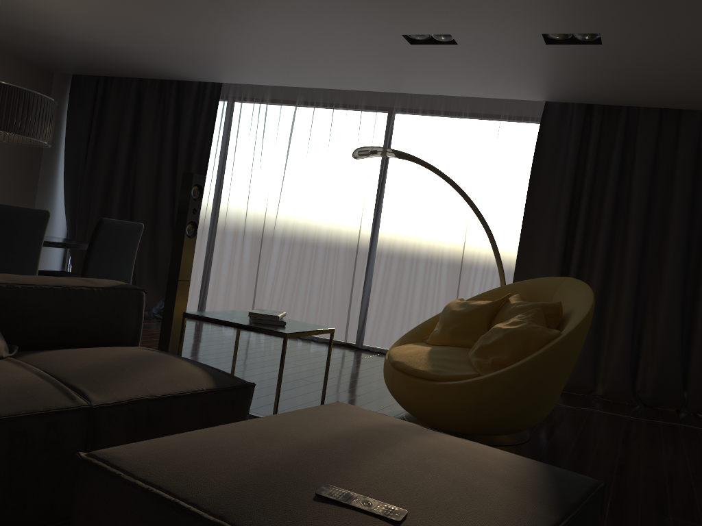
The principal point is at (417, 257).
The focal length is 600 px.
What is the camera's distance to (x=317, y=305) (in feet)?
20.6

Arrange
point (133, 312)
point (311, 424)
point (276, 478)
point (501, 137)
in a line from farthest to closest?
point (501, 137)
point (133, 312)
point (311, 424)
point (276, 478)

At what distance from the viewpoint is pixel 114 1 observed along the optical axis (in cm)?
428

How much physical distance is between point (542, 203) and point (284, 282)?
110 inches

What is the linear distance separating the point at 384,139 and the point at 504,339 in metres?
3.40

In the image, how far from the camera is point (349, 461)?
1519 millimetres

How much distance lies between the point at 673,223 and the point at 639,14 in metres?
2.17

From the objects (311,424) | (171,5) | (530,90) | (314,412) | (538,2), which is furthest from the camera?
(530,90)

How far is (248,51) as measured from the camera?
501 cm

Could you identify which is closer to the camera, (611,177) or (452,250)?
(611,177)

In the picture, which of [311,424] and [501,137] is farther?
[501,137]

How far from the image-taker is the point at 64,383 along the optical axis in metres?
1.97

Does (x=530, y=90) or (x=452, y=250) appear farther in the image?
(x=452, y=250)

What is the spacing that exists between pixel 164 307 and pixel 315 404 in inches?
43.0

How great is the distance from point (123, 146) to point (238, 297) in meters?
2.13

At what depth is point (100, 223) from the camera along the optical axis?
385cm

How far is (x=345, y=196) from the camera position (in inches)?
243

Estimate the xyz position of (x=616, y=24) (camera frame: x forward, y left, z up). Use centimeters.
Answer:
(352, -116, 136)

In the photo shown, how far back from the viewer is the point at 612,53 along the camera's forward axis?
397 cm

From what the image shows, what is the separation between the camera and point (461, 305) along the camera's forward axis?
4.08m

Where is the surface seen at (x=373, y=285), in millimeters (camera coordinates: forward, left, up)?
(6090, 438, -292)

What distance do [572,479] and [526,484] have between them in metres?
0.22

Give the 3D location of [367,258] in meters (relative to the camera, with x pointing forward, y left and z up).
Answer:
(6.09, 0.50, -0.02)
